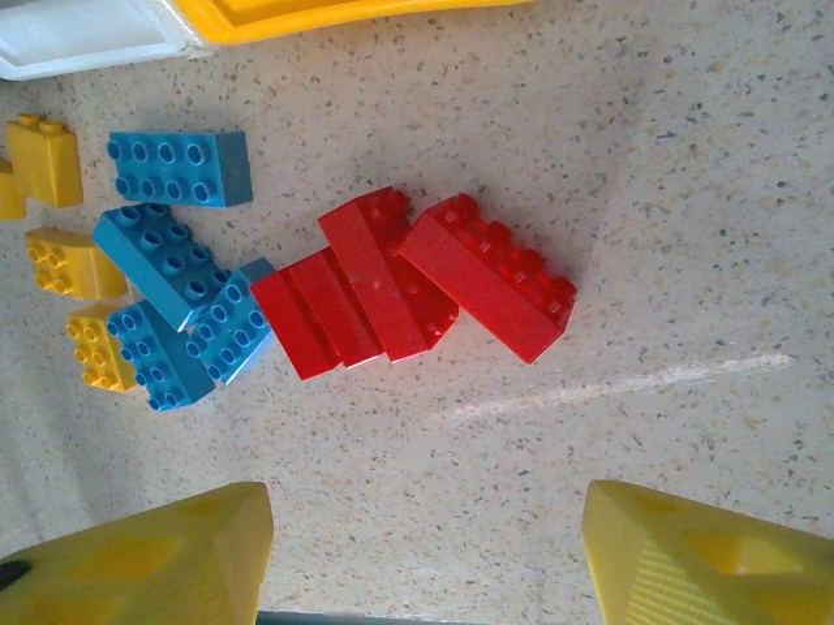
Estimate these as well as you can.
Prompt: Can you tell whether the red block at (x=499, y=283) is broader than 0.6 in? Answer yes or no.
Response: Yes.

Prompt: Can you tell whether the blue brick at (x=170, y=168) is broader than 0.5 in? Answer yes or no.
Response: Yes.

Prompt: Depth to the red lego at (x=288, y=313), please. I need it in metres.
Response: The depth is 0.215 m.

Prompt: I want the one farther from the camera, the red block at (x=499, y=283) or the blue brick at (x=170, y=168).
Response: The blue brick is the more distant one.

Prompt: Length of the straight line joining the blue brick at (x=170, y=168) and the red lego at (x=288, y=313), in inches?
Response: About 3.4 in, straight-line.

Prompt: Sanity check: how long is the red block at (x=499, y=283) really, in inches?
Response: Around 2.4 in, longest side.

